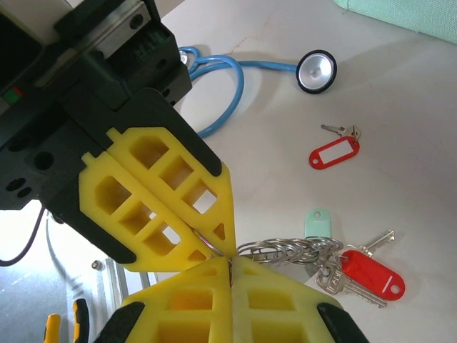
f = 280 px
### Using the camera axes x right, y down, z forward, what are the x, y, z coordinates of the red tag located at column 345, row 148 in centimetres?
(11.4, -2.2, 27.0)

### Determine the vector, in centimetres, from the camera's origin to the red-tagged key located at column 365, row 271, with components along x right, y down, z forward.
(11.0, 7.9, 22.1)

